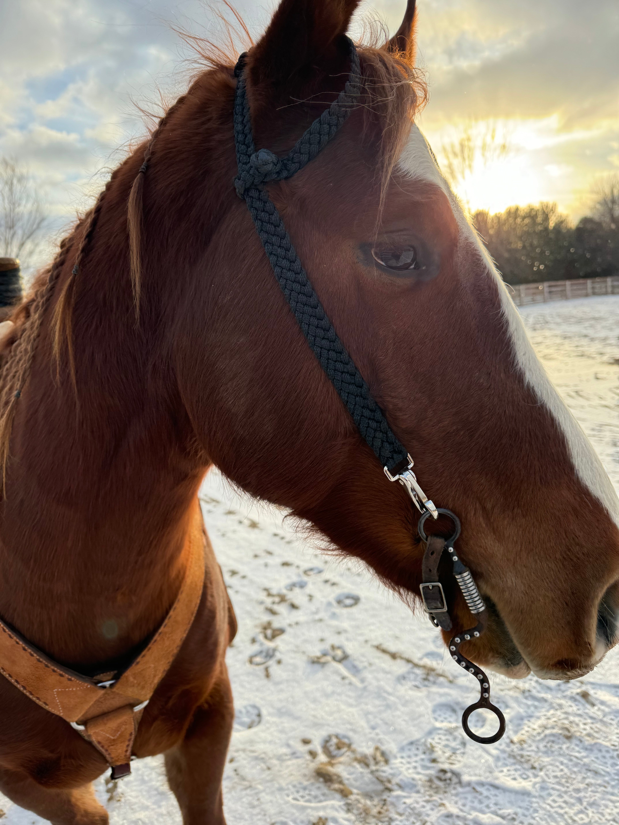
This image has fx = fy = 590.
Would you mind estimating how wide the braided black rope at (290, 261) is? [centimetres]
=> My estimate is 2 cm.
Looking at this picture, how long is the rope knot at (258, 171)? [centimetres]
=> 5 cm or so.
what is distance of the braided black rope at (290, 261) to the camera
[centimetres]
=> Close to 50 cm.
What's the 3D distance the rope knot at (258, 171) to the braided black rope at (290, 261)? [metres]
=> I'd say 0.08 m.
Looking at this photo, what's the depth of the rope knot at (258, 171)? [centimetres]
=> It's about 50 cm away.
